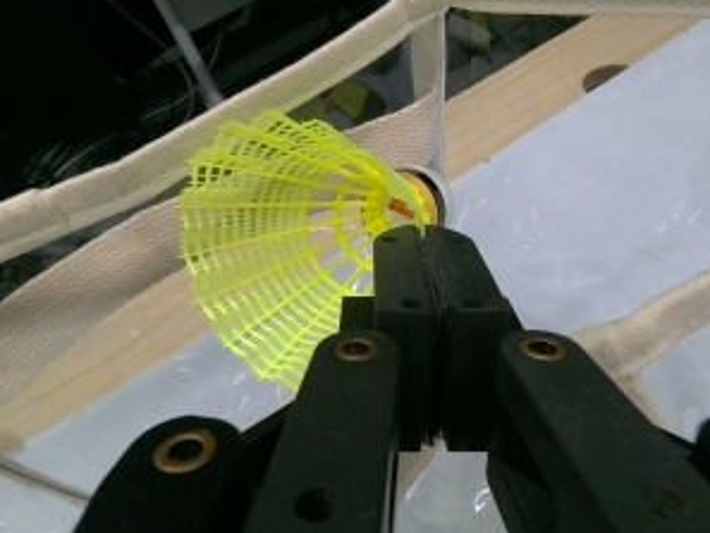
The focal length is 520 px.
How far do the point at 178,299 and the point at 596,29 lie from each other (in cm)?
42.6

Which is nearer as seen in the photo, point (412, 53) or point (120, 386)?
point (412, 53)

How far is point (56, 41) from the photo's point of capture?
4.362ft

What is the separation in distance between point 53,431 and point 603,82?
46.8 cm

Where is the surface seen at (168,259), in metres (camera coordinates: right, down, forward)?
(-0.065, -0.003, 0.186)

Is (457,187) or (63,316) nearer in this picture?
(63,316)

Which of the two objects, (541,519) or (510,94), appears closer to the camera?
(541,519)

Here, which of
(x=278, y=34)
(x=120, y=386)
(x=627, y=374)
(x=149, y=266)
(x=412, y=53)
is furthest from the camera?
(x=278, y=34)

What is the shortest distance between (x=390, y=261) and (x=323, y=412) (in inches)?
1.88

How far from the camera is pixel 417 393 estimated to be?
0.279ft

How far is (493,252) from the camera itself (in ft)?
1.076

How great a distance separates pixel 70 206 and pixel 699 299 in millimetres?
131

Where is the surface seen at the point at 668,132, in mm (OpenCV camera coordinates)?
(220, -94, 350)

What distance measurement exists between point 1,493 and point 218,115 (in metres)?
0.316

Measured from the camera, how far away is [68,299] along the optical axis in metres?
0.171

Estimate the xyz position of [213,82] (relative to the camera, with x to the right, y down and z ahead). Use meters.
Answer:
(-0.422, -0.554, 1.590)

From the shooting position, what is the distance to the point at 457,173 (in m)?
0.381

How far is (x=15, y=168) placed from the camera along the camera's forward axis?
150.4cm

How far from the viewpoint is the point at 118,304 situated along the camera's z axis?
0.184m

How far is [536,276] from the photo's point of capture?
1.020 ft

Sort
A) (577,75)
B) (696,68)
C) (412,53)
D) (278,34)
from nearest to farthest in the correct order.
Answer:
(412,53) → (696,68) → (577,75) → (278,34)

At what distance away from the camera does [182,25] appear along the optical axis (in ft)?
4.534

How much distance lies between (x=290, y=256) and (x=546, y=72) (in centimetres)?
36.8
